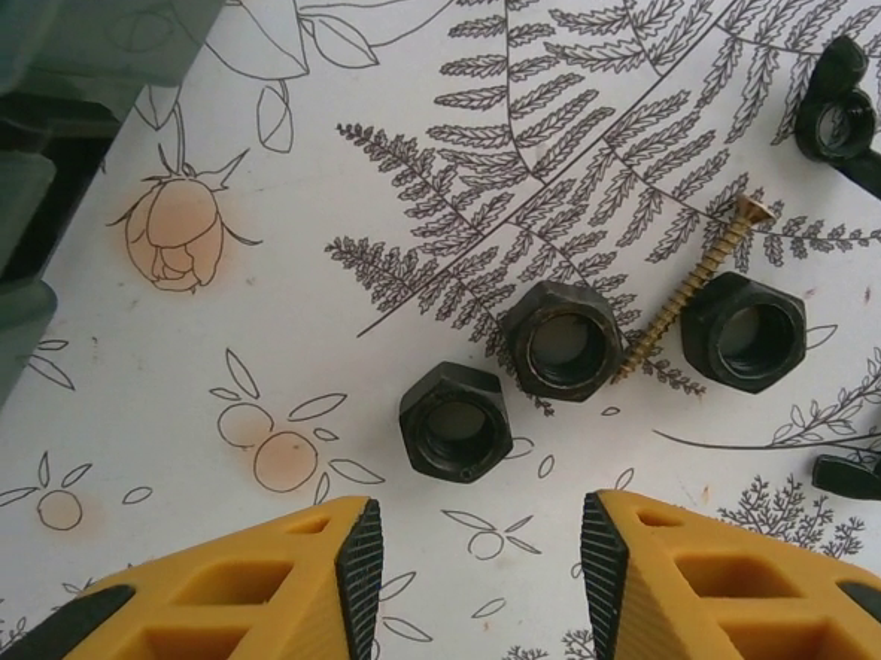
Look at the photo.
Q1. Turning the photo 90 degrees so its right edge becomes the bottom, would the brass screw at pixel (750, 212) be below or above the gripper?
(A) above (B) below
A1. B

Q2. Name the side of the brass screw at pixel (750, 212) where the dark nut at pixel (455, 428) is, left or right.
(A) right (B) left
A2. B

